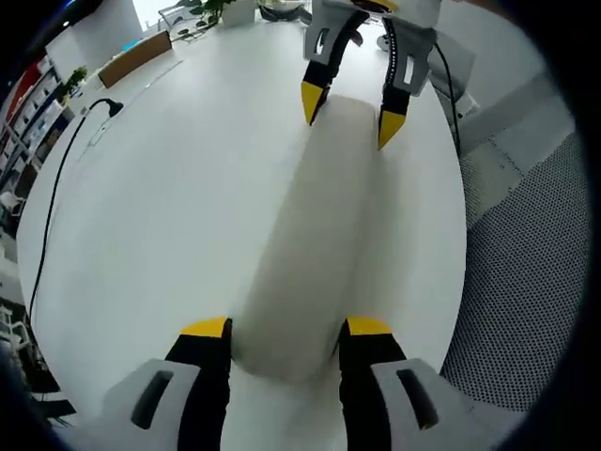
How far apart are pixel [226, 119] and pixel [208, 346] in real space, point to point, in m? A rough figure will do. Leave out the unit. 0.21
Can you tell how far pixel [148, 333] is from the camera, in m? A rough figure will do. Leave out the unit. 0.11
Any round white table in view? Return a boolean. True
